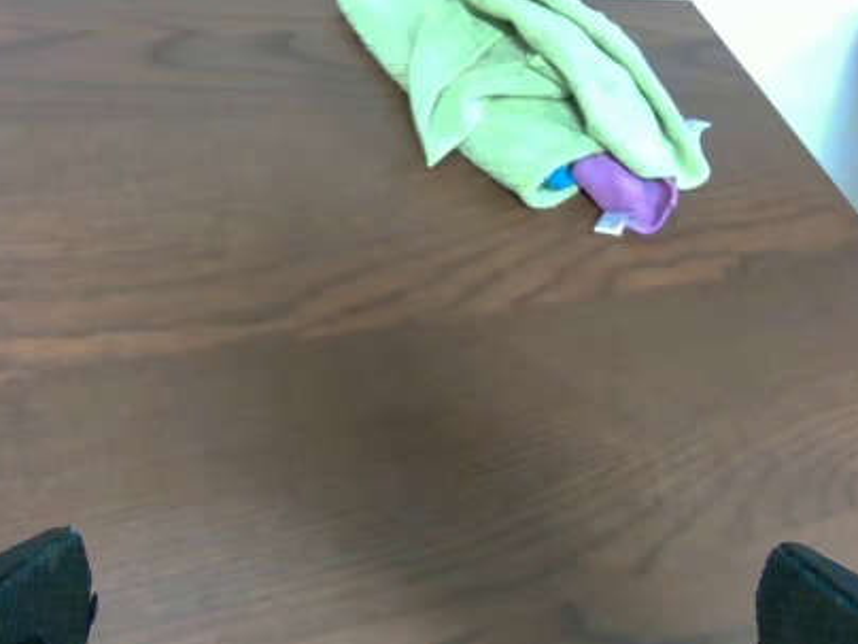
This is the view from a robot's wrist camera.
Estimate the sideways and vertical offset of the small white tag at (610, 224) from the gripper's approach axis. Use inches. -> 5.3 in to the right; 2.2 in down.
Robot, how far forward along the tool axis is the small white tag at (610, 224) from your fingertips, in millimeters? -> 410 mm.
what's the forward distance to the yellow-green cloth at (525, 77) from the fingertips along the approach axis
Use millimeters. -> 440 mm.
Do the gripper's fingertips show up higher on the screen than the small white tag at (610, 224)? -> No.
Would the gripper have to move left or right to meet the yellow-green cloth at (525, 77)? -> Right.
